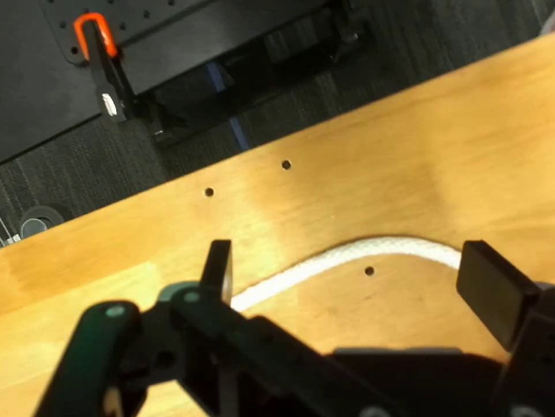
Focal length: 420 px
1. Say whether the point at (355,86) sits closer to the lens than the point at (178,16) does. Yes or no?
no
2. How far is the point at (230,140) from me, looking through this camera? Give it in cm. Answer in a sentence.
I'd say 116.0 cm.
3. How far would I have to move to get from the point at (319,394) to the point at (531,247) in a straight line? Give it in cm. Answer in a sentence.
It's about 40.1 cm.
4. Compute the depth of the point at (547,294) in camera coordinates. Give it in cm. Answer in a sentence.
It's 12.1 cm away.
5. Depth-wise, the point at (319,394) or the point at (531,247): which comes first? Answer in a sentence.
The closer one is the point at (319,394).
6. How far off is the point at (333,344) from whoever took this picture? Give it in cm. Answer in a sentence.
I'd say 42.8 cm.
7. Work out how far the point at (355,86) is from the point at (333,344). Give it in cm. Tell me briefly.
85.2 cm or so.
